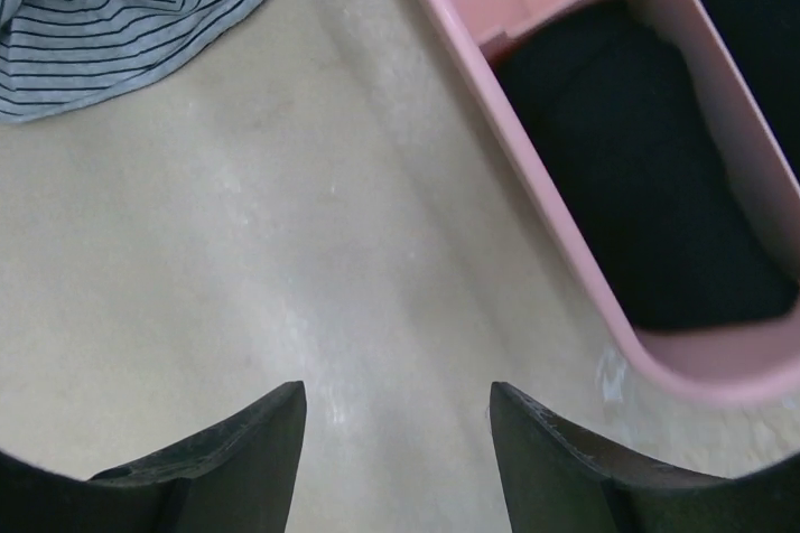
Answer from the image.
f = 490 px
Tell me whether the jaws would still fall short of the grey striped underwear once pushed 200 millimetres along their axis.
Answer:
No.
Does the pink tray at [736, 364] lie closer than 200 millimetres to the tips of the claw?
Answer:
Yes.
Is the grey striped underwear further left than the gripper is?
Answer:
Yes.
